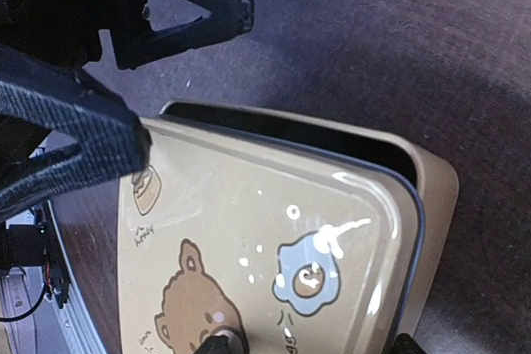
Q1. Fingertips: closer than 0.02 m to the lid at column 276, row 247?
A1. No.

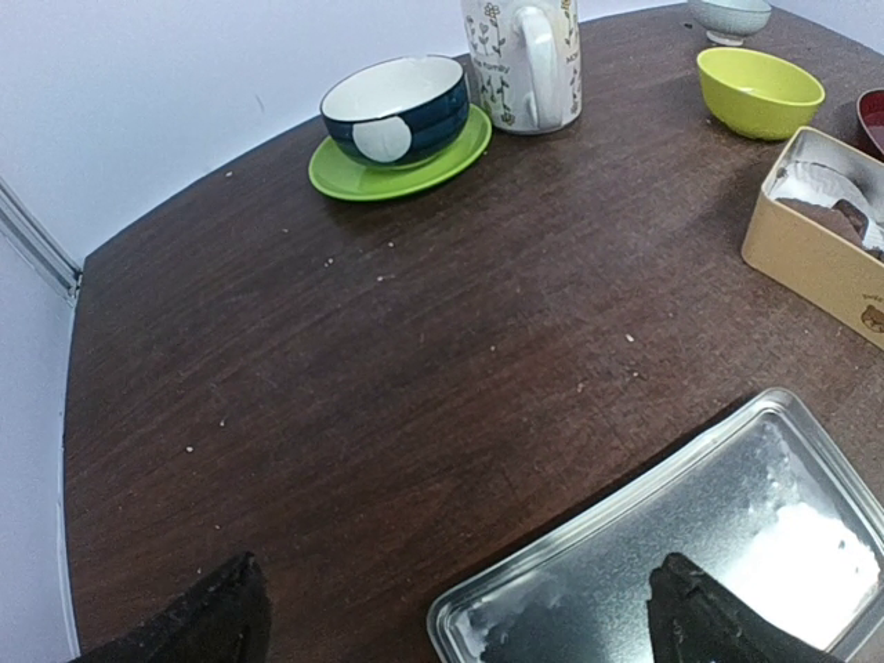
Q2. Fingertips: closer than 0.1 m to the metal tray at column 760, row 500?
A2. No.

